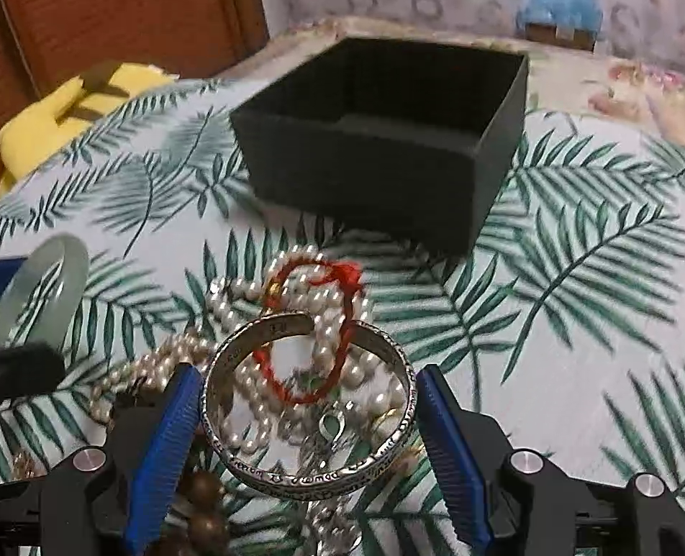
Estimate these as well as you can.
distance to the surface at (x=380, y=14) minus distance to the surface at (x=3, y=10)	135.1 centimeters
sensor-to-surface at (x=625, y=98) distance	88.5 centimeters
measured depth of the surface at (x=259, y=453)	14.9 centimeters
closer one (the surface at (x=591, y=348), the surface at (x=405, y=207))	The surface at (x=591, y=348)
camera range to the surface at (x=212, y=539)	11.8 centimeters
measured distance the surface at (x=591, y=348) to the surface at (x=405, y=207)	10.3 centimeters
